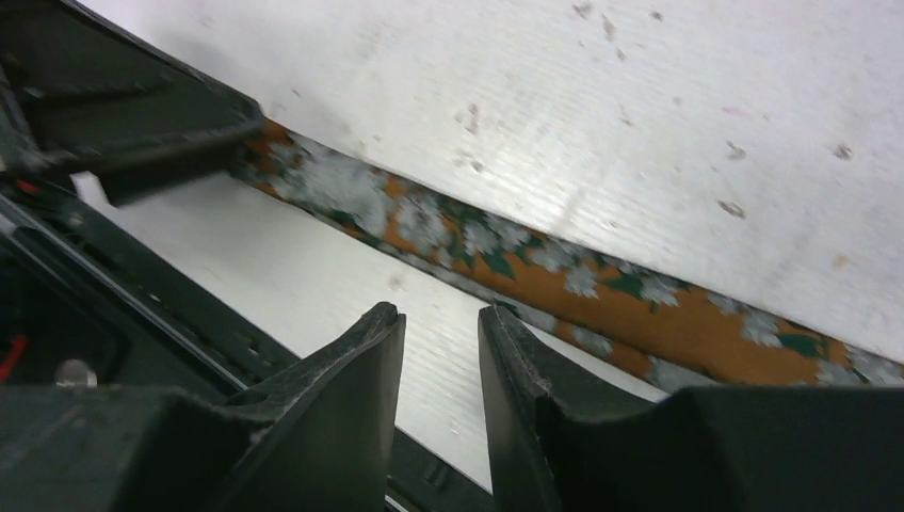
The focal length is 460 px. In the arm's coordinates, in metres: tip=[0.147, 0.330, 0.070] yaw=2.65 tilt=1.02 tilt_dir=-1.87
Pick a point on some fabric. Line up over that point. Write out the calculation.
Fabric: at (679, 335)
Where the gripper would land: (485, 311)
Error right in the image ≈ 0.079 m
Error up in the image ≈ -0.010 m
Image right, in the arm's axes = (cos(yaw), sin(yaw)) = (cos(2.65), sin(2.65)) = (-0.882, 0.472)
Image up, in the arm's axes = (-sin(yaw), cos(yaw)) = (-0.472, -0.882)
Move = error right × image right + error up × image up = 0.079 × (-0.882, 0.472) + (-0.010) × (-0.472, -0.882) = (-0.065, 0.046) m
Goal = tip + move = (0.147, 0.330) + (-0.065, 0.046) = (0.082, 0.376) m
Length of the move = √((-0.065)² + 0.046²) = 0.080 m
Lined up before the move (within 0.02 m)? 0.080 ≥ 0.02, so no
